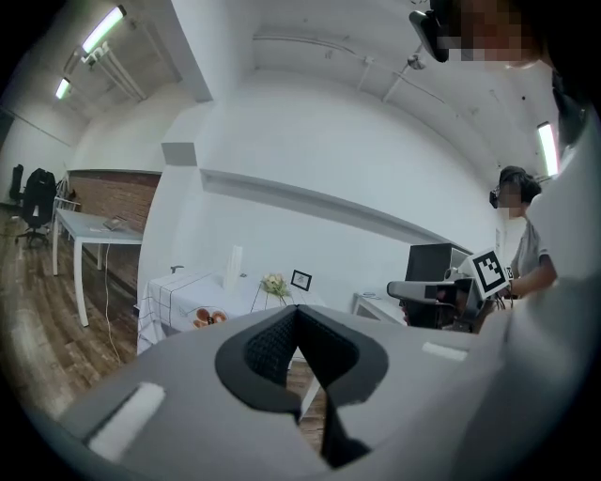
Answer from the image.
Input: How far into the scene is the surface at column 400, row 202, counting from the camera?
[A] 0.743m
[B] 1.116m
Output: B
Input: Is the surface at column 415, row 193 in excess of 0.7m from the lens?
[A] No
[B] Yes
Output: B
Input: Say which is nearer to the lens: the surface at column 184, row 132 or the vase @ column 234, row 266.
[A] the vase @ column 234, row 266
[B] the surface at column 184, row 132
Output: A
